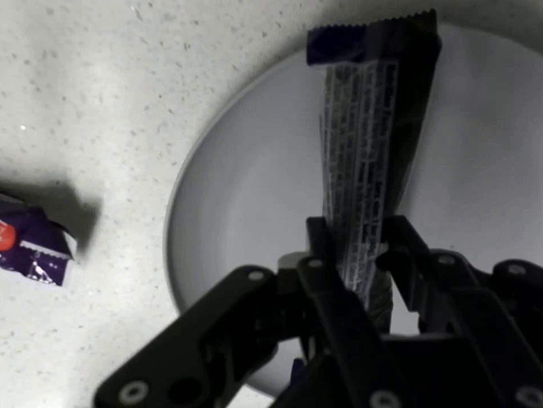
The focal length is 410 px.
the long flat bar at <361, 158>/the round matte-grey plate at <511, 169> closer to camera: The long flat bar.
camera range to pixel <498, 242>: 26.1 cm.
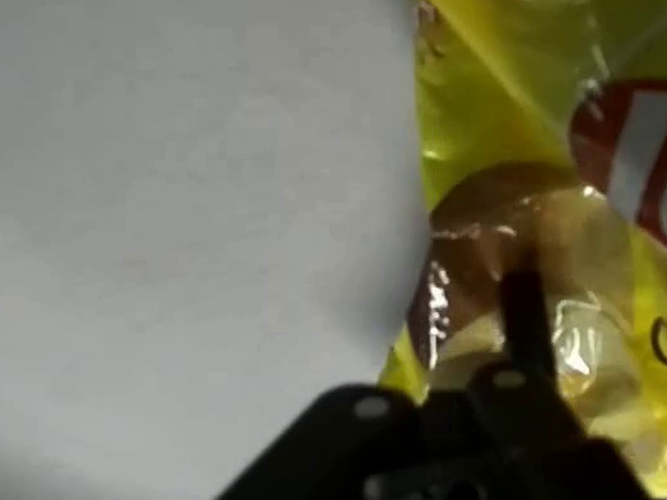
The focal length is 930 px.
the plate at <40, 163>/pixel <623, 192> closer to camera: Pixel <623, 192>.
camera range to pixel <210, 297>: 20.9 cm.
